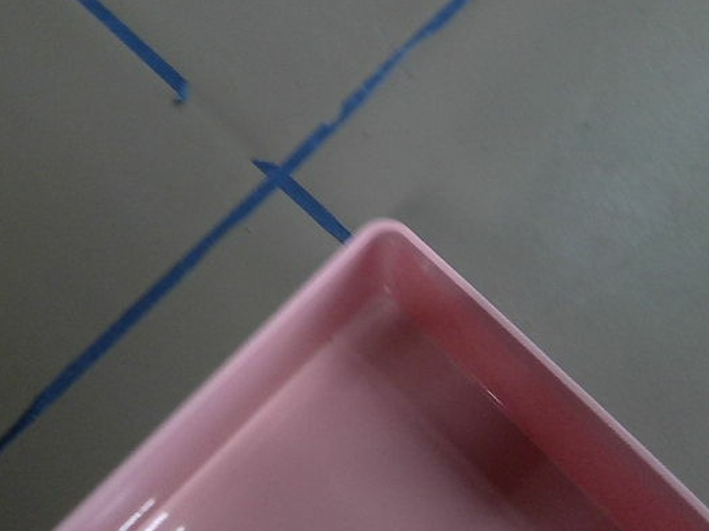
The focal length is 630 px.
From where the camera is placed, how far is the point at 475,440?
14.00 inches

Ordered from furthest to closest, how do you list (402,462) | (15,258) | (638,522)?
(15,258) > (402,462) > (638,522)

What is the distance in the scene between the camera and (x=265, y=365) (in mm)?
307

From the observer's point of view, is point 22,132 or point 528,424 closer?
point 528,424

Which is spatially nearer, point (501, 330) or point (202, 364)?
point (501, 330)

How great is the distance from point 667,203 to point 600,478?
0.17 m

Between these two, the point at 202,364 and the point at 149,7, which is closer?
the point at 202,364

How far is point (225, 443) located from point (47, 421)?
0.11 m

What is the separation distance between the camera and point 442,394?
0.36 m

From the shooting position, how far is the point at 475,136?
40.2cm

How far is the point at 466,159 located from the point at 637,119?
111 mm

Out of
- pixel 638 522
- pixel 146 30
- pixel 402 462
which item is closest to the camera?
pixel 638 522

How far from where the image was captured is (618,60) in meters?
0.41

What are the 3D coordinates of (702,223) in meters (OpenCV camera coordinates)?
(0.210, -0.025, 0.386)

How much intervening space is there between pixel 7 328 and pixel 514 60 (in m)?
0.36

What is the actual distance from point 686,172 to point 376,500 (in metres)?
0.27

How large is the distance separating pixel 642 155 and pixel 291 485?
0.955 feet

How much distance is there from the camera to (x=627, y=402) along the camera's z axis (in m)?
0.36

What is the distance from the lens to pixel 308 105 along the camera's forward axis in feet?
1.34

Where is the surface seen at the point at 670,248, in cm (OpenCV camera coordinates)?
(18.9, -1.0, 38.3)

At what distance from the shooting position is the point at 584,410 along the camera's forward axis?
27.8cm

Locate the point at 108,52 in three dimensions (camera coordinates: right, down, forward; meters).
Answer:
(-0.167, -0.145, 0.423)

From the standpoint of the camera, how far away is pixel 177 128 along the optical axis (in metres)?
0.41
